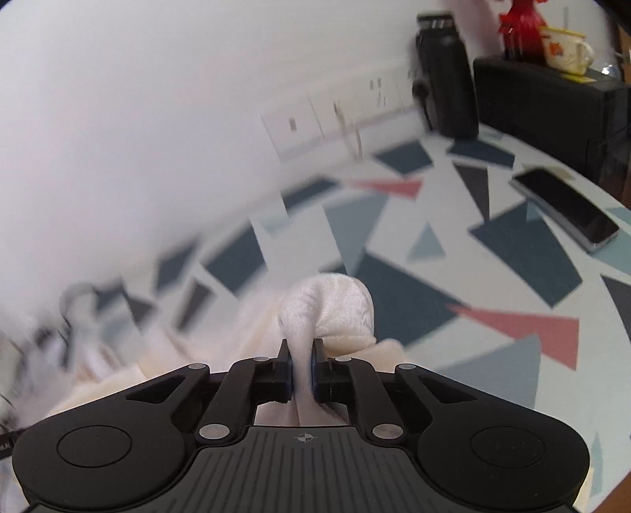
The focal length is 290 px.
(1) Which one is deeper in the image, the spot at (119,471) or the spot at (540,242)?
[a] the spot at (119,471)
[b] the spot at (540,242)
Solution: b
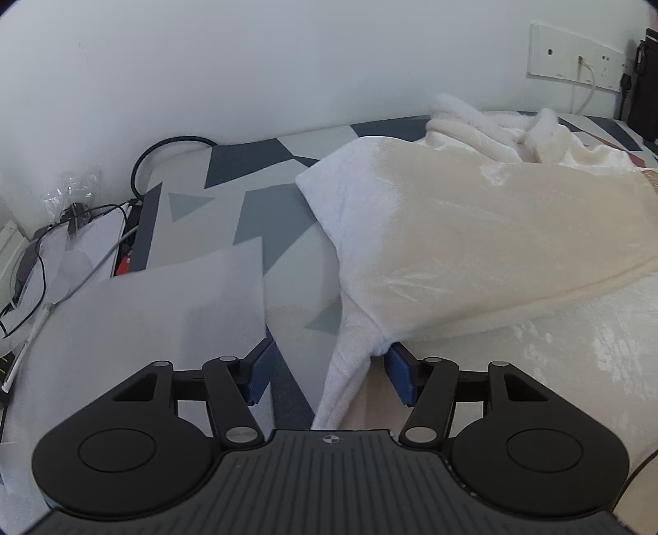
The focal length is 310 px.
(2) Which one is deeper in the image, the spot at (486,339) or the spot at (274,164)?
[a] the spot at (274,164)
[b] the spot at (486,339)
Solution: a
